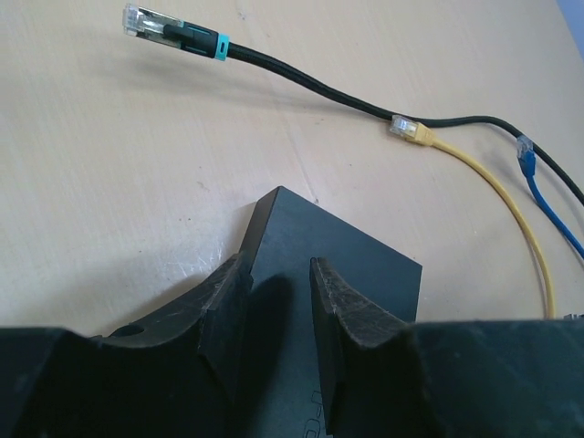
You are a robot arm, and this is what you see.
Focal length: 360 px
- In 'from the camera, the loose yellow plug @ x=408, y=131 is on the ___ of the loose blue plug @ x=526, y=151', which option is correct, left or right?
- Left
- If a finger tracing straight across the picture must touch the loose black plug @ x=155, y=26 before the loose yellow plug @ x=408, y=131, does it start from the left or right?
- Left
- If the camera were focused on the loose yellow plug @ x=408, y=131, would switching to the loose black plug @ x=155, y=26 mean focusing farther away?
- No
- Seen from the camera, in which direction would pushing the loose black plug @ x=155, y=26 sideways never bring it nearer to the loose blue plug @ x=526, y=151: right or left?
- Left
